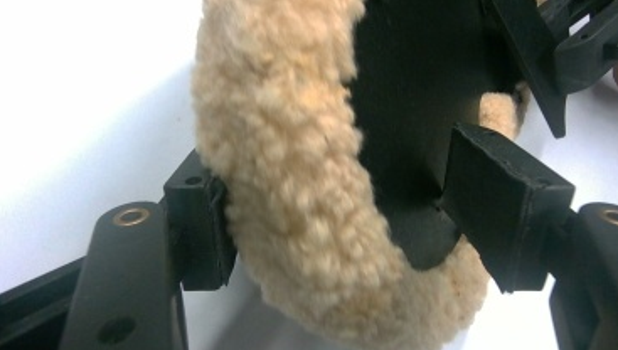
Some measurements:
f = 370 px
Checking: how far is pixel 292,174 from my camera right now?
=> 73 millimetres.
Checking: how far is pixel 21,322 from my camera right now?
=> 64 millimetres.
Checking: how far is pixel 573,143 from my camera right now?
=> 208 millimetres.
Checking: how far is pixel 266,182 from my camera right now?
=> 74 millimetres.
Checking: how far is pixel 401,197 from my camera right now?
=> 96 millimetres.
